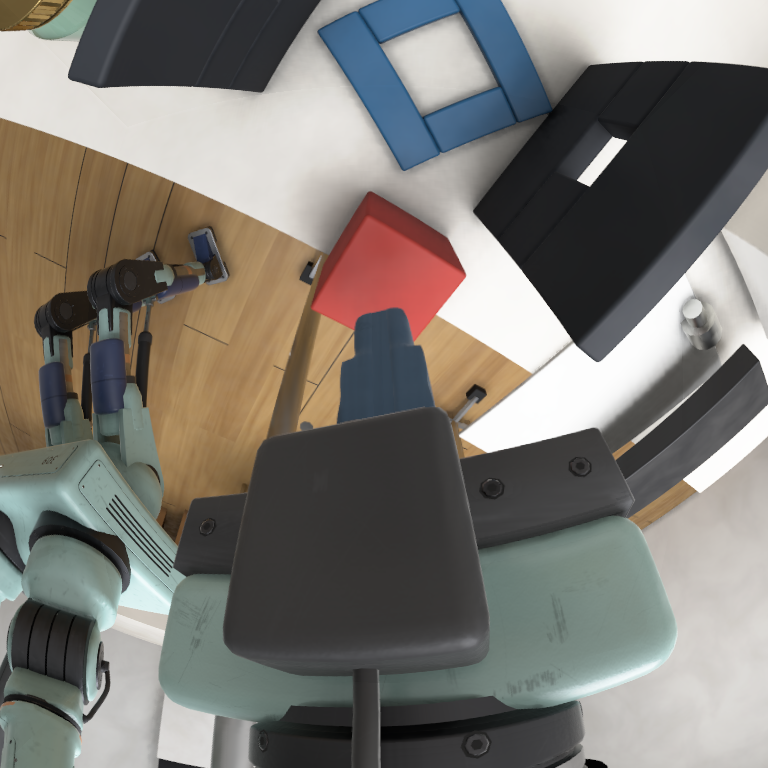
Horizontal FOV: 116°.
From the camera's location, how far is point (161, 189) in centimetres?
78.3

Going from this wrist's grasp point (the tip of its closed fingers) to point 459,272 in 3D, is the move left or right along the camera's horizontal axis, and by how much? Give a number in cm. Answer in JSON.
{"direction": "right", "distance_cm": 3.7}

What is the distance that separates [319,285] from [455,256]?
77 mm

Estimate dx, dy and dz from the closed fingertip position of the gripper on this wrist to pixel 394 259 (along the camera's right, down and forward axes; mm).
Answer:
(4, -42, 21)

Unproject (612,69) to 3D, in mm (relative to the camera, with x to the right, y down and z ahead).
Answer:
(120, -165, 125)

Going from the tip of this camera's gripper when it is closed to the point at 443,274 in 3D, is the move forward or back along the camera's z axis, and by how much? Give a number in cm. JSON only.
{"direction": "forward", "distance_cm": 2.7}

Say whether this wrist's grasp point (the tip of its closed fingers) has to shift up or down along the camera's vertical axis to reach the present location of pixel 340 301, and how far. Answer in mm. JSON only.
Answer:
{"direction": "up", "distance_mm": 24}

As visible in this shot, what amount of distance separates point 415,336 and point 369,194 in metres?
0.087

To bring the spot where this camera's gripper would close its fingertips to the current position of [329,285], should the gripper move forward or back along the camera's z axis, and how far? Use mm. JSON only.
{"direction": "forward", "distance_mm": 30}

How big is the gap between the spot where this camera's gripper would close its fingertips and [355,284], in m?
0.046

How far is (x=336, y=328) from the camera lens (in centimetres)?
108.9

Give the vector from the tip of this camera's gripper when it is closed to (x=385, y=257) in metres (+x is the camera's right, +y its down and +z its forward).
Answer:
(0.000, -0.043, 0.020)

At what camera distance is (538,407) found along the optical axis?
324mm

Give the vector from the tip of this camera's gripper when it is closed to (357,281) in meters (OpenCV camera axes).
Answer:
(-0.014, -0.033, 0.029)

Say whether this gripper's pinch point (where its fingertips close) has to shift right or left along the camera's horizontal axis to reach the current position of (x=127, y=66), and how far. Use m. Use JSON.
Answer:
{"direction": "left", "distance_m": 0.064}

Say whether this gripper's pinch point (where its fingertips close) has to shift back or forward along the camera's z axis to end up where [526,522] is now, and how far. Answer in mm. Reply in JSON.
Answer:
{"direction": "back", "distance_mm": 97}

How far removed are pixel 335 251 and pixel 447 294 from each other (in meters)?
0.069

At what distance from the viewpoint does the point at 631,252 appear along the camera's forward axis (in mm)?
93

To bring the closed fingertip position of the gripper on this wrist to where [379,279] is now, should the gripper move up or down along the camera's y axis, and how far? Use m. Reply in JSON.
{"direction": "up", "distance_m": 0.033}

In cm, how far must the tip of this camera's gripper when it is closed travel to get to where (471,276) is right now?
12.1
